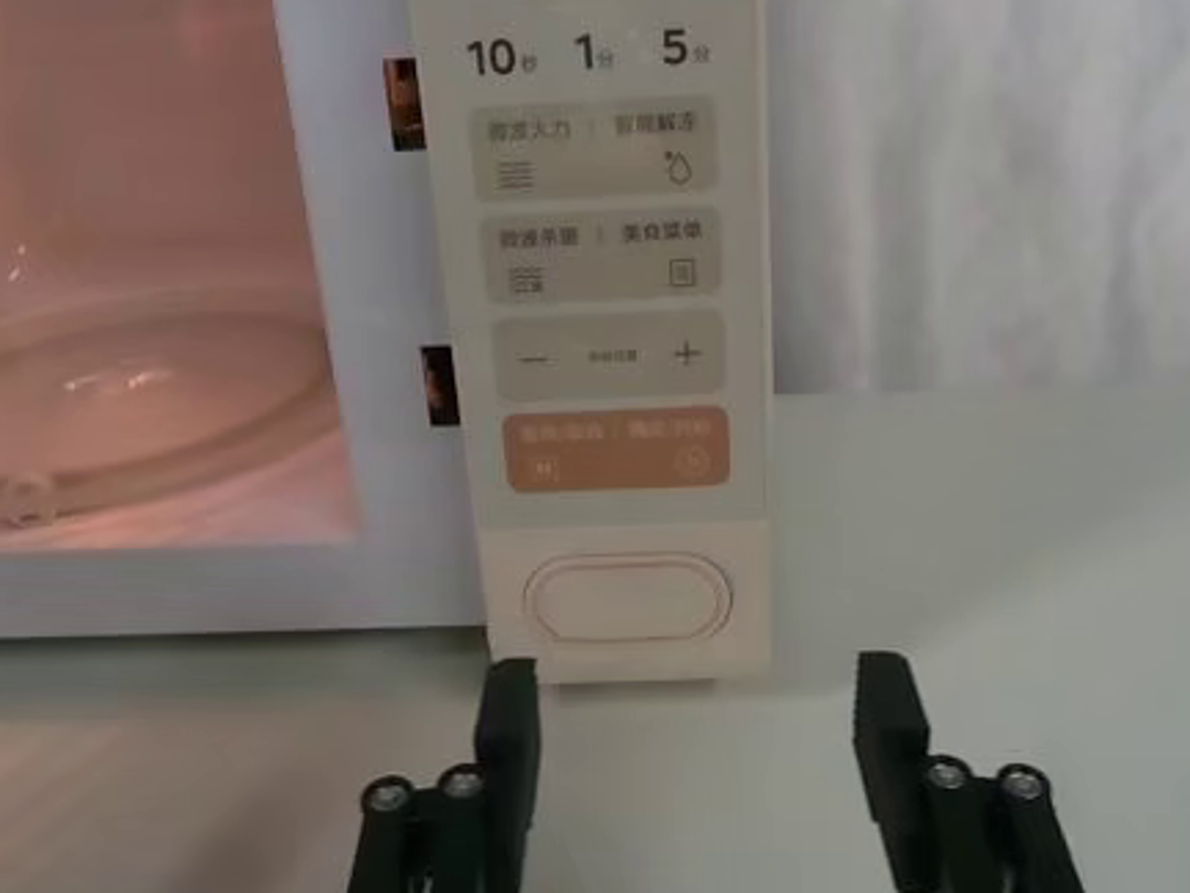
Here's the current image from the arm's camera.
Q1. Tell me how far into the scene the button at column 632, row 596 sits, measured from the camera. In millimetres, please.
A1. 301

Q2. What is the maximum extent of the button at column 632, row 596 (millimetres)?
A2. 57

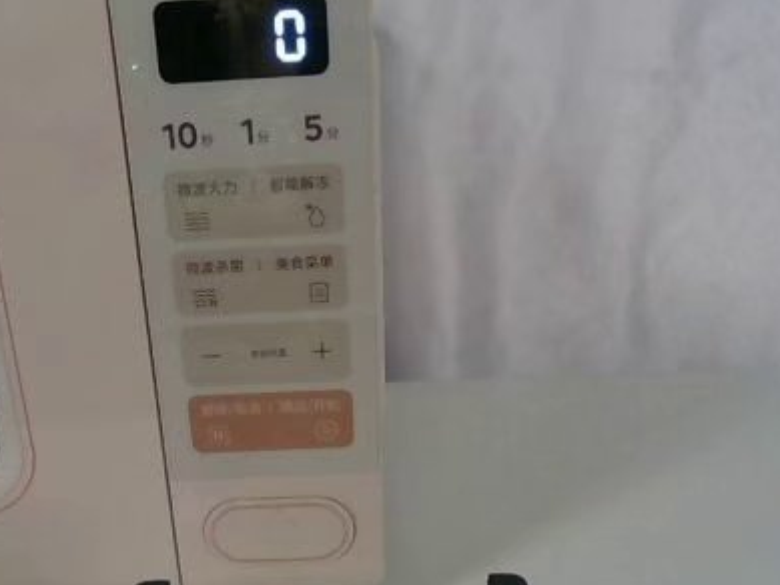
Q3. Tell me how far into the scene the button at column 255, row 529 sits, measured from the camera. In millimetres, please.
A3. 302

